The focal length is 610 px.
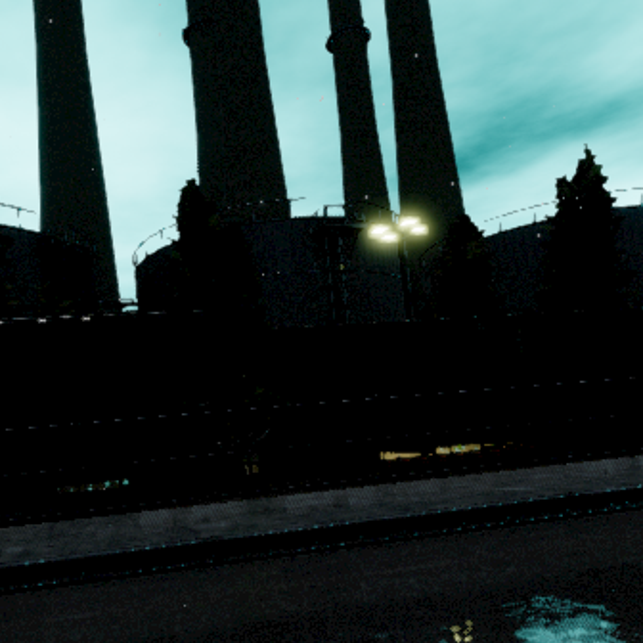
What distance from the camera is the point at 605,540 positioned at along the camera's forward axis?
801 centimetres

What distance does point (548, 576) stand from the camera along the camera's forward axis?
634 cm

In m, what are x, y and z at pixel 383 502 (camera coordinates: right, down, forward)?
(1.08, 3.42, 11.37)

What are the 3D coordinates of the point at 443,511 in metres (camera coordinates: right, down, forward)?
(1.78, 2.97, 9.50)

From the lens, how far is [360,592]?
19.9 feet

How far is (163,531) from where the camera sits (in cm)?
949

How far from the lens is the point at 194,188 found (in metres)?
30.6

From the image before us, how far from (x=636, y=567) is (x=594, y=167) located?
3289 cm

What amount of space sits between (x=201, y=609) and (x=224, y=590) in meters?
0.75

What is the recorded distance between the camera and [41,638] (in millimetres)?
4911

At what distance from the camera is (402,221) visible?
87.4ft

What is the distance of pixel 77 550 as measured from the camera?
8099 millimetres

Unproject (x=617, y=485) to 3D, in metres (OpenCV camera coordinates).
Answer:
(5.03, 2.98, 11.51)

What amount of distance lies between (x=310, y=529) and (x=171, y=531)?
8.07ft

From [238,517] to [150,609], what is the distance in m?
4.90

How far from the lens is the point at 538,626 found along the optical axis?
15.8 feet

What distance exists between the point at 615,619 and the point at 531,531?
4.13 meters
